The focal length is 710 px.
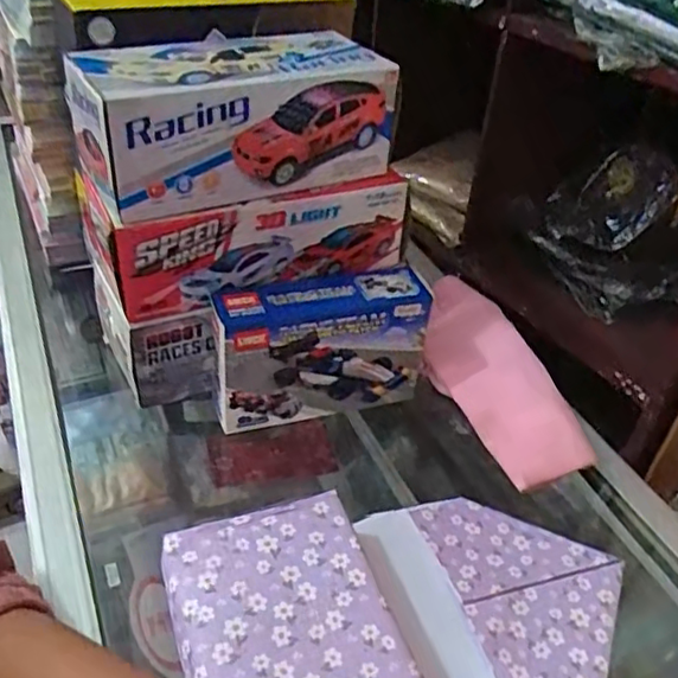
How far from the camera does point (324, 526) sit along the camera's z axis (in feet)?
1.270

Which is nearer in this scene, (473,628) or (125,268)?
(473,628)

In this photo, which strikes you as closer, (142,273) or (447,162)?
(142,273)

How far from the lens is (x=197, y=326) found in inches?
18.91

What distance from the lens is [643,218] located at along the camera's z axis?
859 millimetres

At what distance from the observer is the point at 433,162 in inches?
39.90

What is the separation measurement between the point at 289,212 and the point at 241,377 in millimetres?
112

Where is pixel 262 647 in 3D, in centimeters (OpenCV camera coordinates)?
(-3.6, 14.4, 33.2)

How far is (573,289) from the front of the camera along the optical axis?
0.875m

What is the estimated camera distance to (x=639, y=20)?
674 mm

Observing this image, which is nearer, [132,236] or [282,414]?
[132,236]

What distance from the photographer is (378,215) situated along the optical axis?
1.642 feet

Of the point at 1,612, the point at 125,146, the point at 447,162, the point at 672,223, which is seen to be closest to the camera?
the point at 1,612

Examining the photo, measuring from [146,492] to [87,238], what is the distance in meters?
0.223

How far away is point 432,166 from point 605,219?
25.4cm

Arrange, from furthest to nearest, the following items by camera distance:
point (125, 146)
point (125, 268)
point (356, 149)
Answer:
point (356, 149)
point (125, 268)
point (125, 146)

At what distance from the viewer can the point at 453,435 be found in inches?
39.80

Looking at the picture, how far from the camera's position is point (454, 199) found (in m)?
0.999

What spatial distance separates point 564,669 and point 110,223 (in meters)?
0.353

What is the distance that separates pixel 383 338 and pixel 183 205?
16.0 cm

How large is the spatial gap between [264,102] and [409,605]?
0.989 feet

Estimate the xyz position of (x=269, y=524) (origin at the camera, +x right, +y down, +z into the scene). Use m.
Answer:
(-0.037, 0.100, 0.384)

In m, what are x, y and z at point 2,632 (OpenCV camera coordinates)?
(-0.150, 0.131, 0.316)
